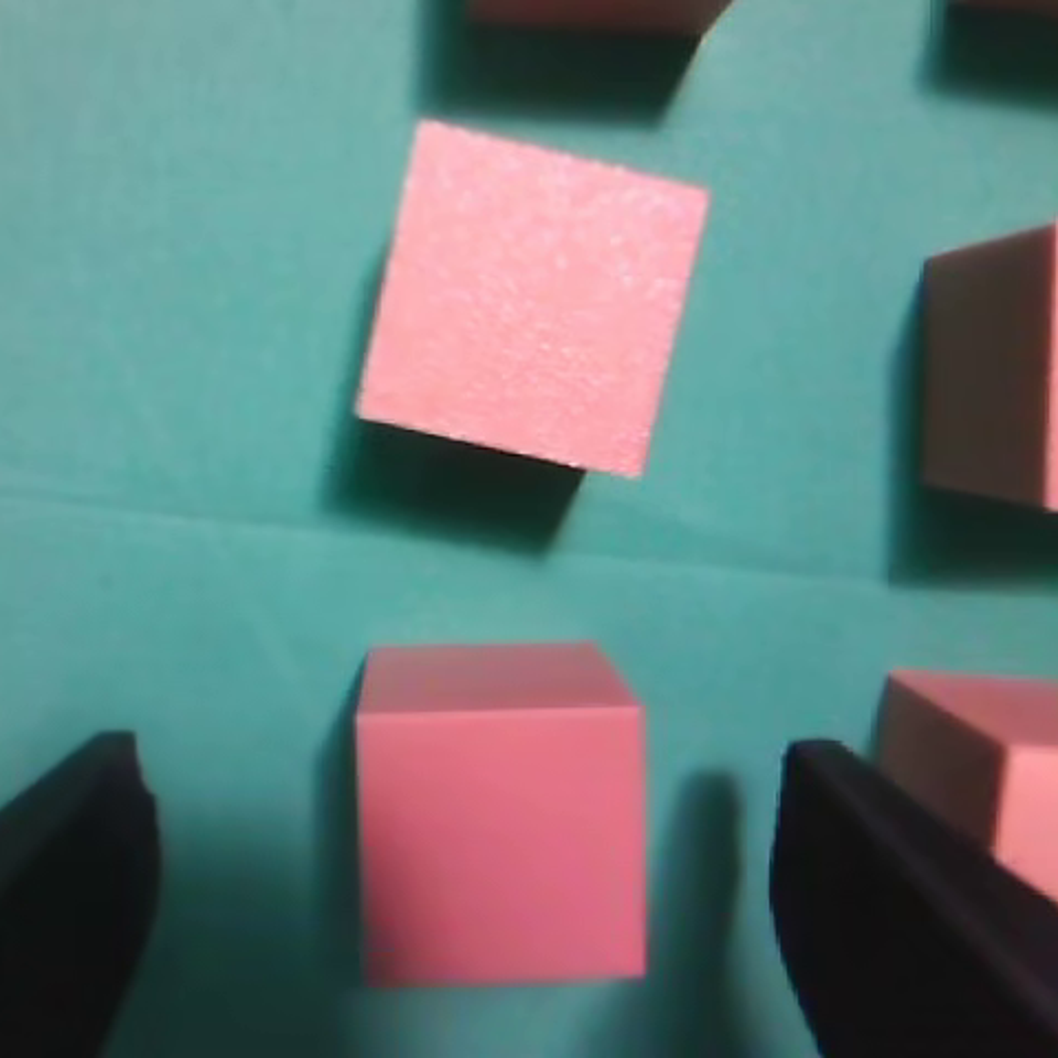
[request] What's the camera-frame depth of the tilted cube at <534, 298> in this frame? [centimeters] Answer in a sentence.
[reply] Along the camera's viewing axis, the tilted cube at <534, 298> is 11.1 centimeters out.
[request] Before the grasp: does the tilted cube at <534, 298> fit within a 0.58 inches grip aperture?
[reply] no
